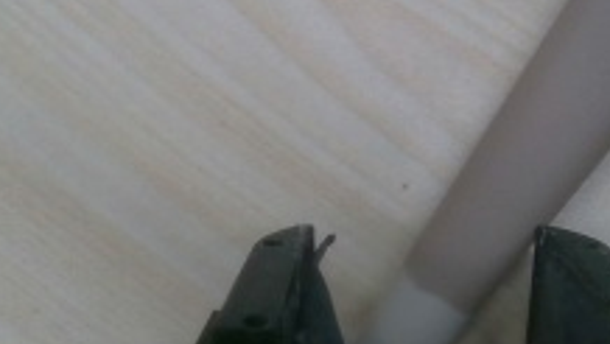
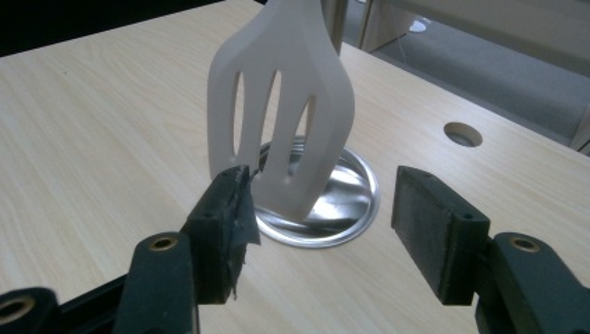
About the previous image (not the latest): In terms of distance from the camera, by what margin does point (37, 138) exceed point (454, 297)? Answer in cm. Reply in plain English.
Point (37, 138) is farther by 2.3cm.
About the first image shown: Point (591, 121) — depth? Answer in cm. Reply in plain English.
The depth is 10.7cm.
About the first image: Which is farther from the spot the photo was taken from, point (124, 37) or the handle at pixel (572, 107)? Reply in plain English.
Point (124, 37) is farther.
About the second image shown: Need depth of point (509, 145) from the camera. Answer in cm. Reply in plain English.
It's roughly 38.3cm from the lens.
